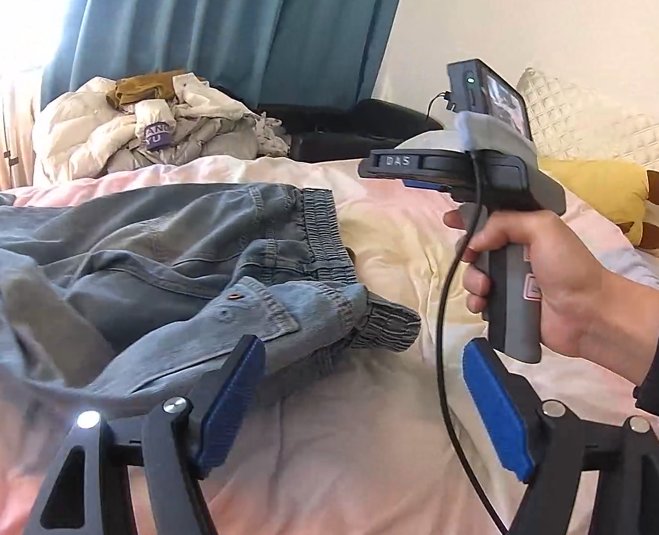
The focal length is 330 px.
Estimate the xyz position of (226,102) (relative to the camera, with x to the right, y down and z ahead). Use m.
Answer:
(-0.357, -0.544, 0.966)

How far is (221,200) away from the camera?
0.435m

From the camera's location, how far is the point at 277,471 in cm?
21.2

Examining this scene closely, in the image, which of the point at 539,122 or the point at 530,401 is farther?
the point at 539,122

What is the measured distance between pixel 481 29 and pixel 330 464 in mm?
1536

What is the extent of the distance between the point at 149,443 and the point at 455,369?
330mm

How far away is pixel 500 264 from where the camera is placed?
198mm

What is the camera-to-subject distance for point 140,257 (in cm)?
28.8

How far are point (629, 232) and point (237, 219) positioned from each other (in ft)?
2.703

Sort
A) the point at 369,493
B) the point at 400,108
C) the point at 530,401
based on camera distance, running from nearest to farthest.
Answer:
the point at 530,401, the point at 369,493, the point at 400,108

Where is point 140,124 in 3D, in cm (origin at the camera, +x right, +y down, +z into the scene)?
(-59.4, -43.0, 82.3)

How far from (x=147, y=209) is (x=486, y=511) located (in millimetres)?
503

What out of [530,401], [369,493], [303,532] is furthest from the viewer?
[369,493]

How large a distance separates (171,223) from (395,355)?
1.013 feet

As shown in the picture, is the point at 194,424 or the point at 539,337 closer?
the point at 194,424

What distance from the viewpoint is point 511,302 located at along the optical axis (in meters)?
0.189

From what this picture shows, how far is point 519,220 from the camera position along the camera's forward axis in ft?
0.570

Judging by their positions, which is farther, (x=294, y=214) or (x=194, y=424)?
(x=294, y=214)

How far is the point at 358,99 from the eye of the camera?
5.560 ft

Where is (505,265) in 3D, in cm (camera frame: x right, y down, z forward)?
(11.5, -0.1, 19.4)

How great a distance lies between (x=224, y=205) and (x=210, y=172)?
7.00 inches

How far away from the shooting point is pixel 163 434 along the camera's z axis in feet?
0.218

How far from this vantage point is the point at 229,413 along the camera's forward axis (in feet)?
0.286
